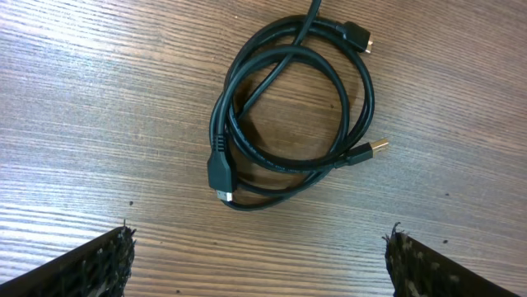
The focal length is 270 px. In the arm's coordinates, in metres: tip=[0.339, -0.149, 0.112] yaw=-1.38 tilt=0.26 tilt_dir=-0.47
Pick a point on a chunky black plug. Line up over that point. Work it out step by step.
Chunky black plug: at (221, 172)
Going straight down, the gripper lands at: (237, 153)
Offset right in the picture ≈ -0.013 m
Offset up in the picture ≈ -0.007 m
Picture right, in the arm's axes = (cos(yaw), sin(yaw)) = (cos(-1.38), sin(-1.38)) = (0.190, -0.982)
Picture up, in the arm's axes = (-sin(yaw), cos(yaw)) = (0.982, 0.190)
Move = offset right × picture right + offset up × picture up = -0.013 × (0.190, -0.982) + (-0.007) × (0.982, 0.190) = (-0.009, 0.011) m
Target = tip + move = (0.339, -0.149) + (-0.009, 0.011) = (0.330, -0.138) m
Length of the move = √((-0.009)² + 0.011²) = 0.014 m
Lined up to begin with (within 0.02 m)? 0.014 < 0.02, so yes
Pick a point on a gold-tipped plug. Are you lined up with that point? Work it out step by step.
Gold-tipped plug: at (375, 148)
Going straight down, the gripper lands at: (237, 153)
Offset right in the picture ≈ 0.097 m
Offset up in the picture ≈ 0.010 m
Picture right, in the arm's axes = (cos(yaw), sin(yaw)) = (cos(-1.38), sin(-1.38)) = (0.190, -0.982)
Picture up, in the arm's axes = (-sin(yaw), cos(yaw)) = (0.982, 0.190)
Move = offset right × picture right + offset up × picture up = 0.097 × (0.190, -0.982) + 0.010 × (0.982, 0.190) = (0.028, -0.093) m
Target = tip + move = (0.339, -0.149) + (0.028, -0.093) = (0.367, -0.242) m
Length of the move = √(0.028² + (-0.093)²) = 0.097 m
Lined up (within 0.02 m)? 0.097 ≥ 0.02, so no
